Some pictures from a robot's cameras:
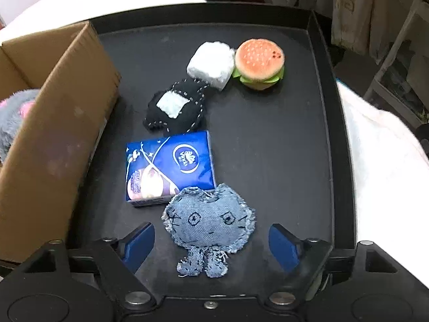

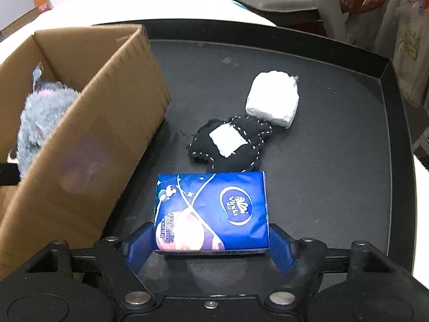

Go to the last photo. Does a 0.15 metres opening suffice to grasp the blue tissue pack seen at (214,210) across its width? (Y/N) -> Y
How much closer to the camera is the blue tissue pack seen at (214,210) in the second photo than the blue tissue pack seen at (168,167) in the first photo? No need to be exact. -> 0.06 metres
